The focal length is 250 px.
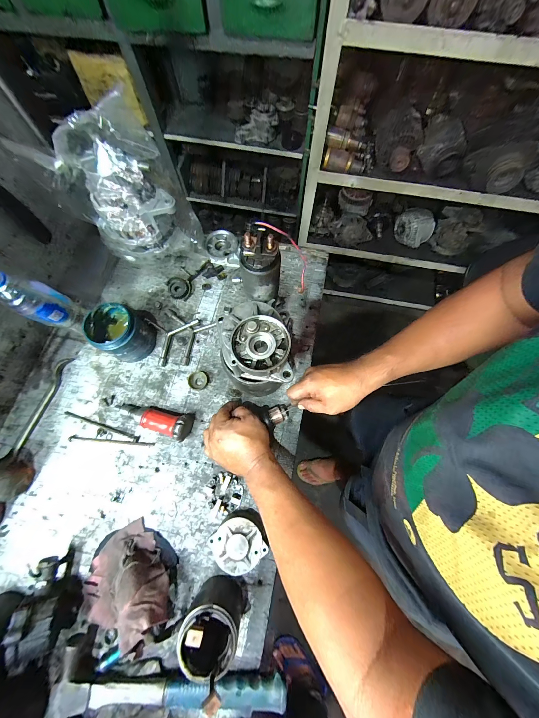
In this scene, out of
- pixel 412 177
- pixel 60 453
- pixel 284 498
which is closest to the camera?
pixel 284 498

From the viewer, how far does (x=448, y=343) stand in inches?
13.62

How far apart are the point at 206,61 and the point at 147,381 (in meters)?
1.248

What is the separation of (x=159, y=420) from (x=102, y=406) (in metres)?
0.143

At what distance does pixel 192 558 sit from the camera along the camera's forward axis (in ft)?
1.410

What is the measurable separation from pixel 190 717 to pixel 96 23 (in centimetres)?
166.6

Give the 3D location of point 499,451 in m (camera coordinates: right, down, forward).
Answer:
(0.186, 0.075, 0.199)

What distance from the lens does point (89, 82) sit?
91.9cm

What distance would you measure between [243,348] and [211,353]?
0.722 feet

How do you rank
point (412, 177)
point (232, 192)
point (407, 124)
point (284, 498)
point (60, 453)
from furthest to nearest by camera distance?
point (232, 192) > point (412, 177) > point (407, 124) > point (60, 453) > point (284, 498)

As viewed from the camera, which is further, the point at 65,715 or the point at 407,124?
the point at 407,124

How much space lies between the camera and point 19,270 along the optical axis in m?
0.467

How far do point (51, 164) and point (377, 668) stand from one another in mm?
793

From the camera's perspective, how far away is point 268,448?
405 millimetres

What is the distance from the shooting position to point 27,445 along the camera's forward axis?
480 millimetres

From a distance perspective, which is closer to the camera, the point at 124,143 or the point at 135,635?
the point at 135,635

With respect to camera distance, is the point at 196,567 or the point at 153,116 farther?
the point at 153,116

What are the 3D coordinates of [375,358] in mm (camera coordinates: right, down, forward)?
(165, -1, 384)

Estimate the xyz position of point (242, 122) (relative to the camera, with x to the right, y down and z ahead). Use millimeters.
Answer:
(-111, -993, 1034)

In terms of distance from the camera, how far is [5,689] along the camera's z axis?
34.2cm

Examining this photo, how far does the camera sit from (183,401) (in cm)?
51.0

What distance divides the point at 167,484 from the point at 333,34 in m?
1.023

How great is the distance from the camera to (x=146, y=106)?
955 mm
